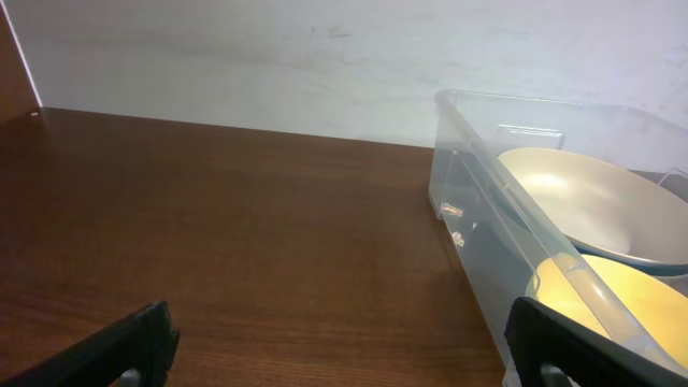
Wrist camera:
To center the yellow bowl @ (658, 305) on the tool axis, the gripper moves 22.6 centimetres right and 10.9 centimetres down.
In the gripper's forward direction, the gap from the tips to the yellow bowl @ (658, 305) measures 11.8 centimetres.
